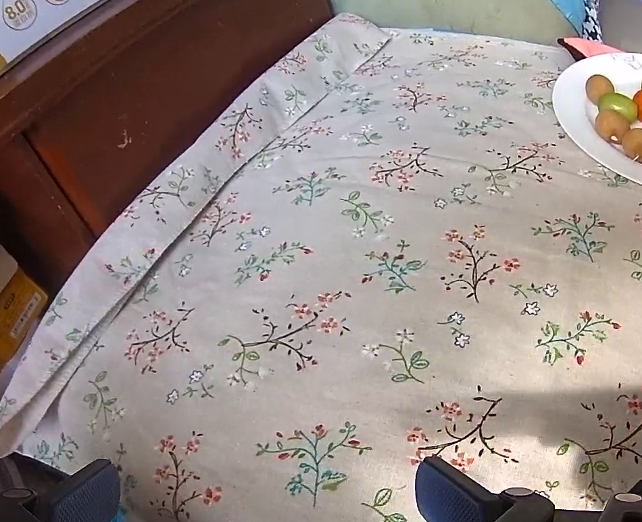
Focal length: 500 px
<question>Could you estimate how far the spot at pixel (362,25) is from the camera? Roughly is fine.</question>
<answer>Around 23 inches.</answer>
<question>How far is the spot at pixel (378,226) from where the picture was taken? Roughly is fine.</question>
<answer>Roughly 14 inches.</answer>
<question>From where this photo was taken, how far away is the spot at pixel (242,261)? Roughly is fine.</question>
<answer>Roughly 14 inches.</answer>
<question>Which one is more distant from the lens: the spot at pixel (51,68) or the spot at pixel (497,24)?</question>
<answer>It would be the spot at pixel (497,24).</answer>
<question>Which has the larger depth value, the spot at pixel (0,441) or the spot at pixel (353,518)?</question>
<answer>The spot at pixel (0,441), it's more distant.</answer>
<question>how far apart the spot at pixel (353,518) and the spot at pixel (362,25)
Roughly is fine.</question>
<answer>It comes to 22 inches.</answer>
